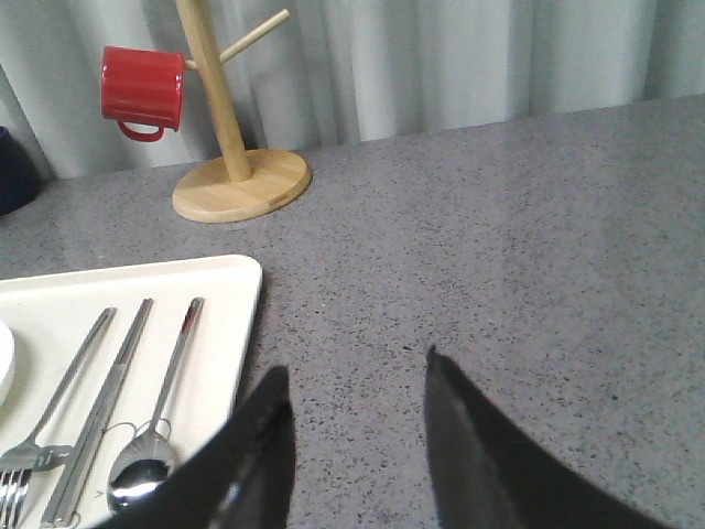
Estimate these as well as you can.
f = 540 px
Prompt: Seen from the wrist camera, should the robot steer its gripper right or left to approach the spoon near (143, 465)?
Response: left

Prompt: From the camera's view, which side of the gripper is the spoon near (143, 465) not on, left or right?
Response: right

